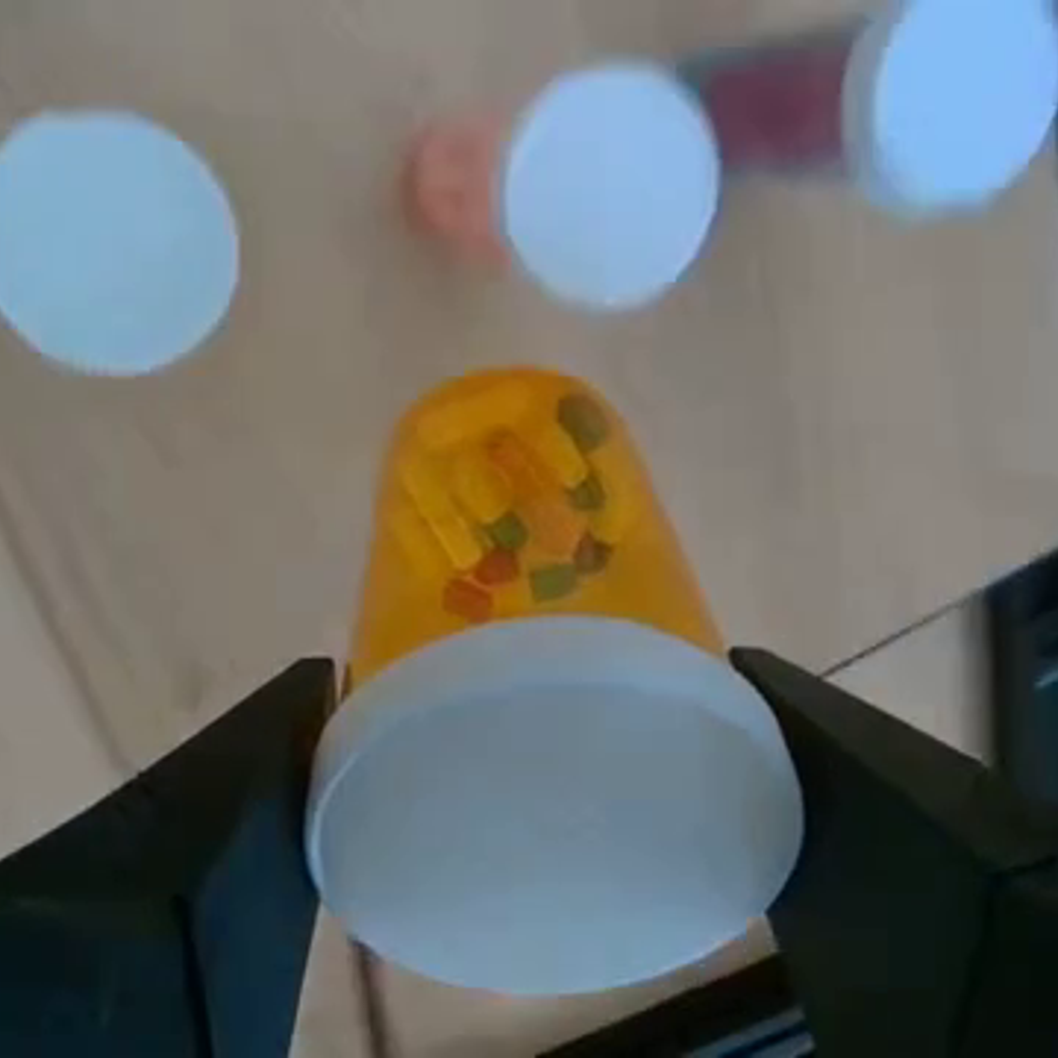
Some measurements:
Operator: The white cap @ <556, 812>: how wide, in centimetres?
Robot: Around 4.2 centimetres across.
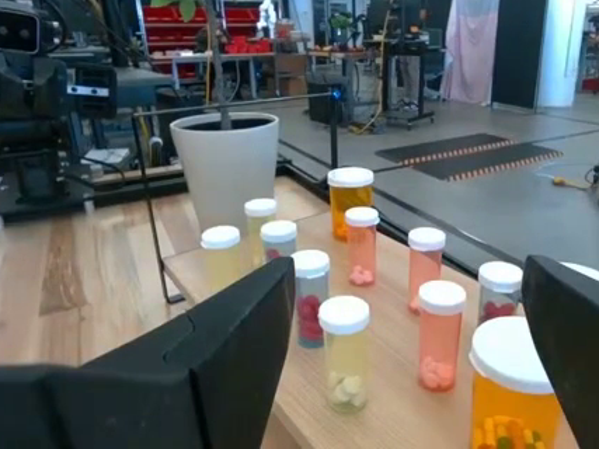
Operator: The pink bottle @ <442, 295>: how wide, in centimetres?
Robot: Around 2.2 centimetres across.
